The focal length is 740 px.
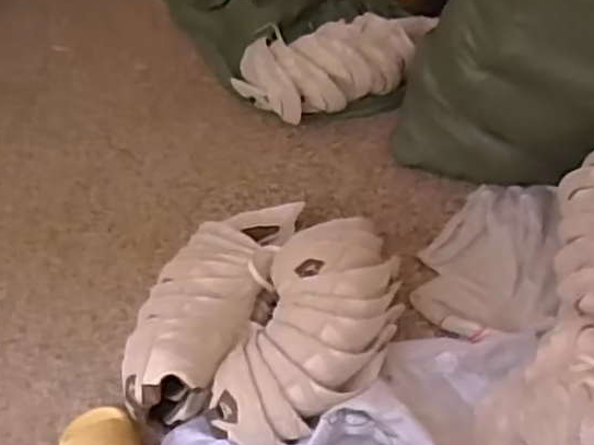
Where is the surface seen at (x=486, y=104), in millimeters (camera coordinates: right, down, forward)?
(300, -187, 1181)

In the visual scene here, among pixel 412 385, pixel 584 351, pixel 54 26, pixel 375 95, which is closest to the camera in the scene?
pixel 584 351

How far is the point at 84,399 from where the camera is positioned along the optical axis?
3.447ft

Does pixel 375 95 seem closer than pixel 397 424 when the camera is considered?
No

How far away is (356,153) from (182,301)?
58.1 cm

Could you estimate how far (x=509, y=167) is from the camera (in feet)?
4.237

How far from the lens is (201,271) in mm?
1048

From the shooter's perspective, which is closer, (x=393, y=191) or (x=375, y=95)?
(x=393, y=191)

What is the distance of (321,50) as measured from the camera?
1.419m

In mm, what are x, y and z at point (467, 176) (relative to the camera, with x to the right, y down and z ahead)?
(311, -84, 1355)

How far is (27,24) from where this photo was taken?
1781mm

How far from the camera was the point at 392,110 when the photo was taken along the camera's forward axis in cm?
151.8

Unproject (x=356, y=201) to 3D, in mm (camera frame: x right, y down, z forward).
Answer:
(106, -37, 1332)

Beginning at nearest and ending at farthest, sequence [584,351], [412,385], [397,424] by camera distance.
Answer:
[584,351] < [397,424] < [412,385]

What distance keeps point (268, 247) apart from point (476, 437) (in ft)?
1.286

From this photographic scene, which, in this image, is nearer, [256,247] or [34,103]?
[256,247]

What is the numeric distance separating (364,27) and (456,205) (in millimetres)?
416

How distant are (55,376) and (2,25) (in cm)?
102.8

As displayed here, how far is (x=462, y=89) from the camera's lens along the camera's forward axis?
118.8 centimetres

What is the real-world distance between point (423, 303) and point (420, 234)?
0.153 meters

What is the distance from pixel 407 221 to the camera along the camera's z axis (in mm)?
1297

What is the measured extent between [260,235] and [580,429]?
586 mm

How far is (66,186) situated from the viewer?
1.399 meters
